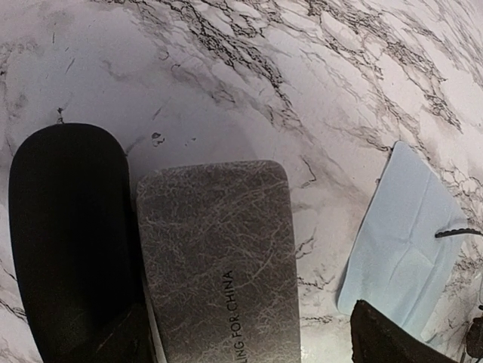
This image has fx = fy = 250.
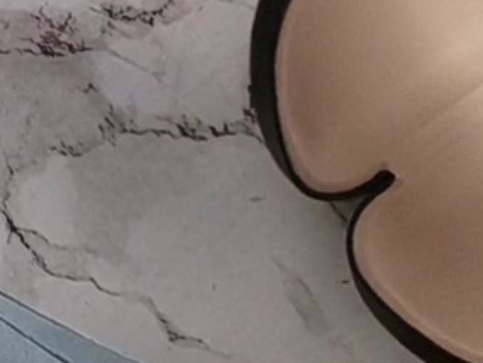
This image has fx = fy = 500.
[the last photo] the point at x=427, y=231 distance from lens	9.9 cm
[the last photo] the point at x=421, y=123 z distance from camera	11.4 cm
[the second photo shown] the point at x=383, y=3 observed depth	8.3 cm
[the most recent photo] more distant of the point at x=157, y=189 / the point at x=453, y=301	the point at x=157, y=189
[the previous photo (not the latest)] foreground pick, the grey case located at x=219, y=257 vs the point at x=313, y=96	the grey case located at x=219, y=257
